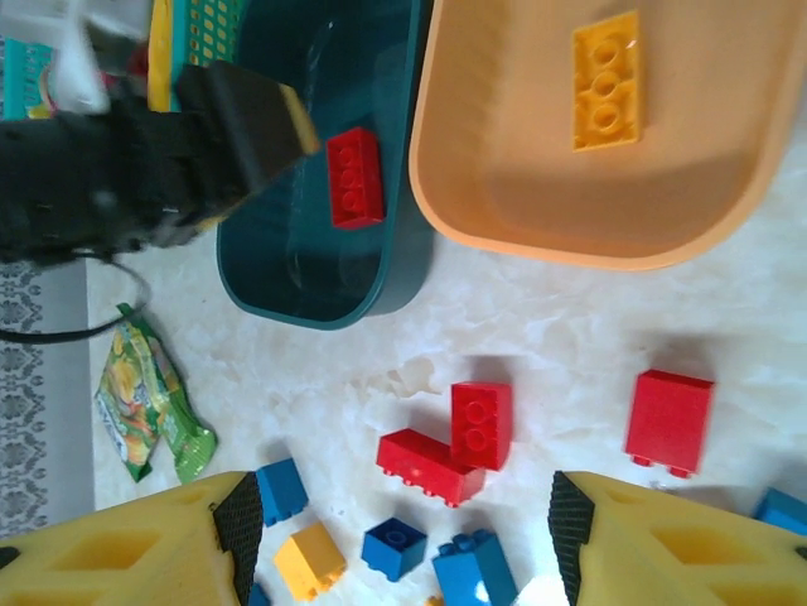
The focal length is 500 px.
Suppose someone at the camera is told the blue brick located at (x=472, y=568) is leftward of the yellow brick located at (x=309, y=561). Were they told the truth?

no

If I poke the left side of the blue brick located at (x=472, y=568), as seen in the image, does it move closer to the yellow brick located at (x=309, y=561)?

no

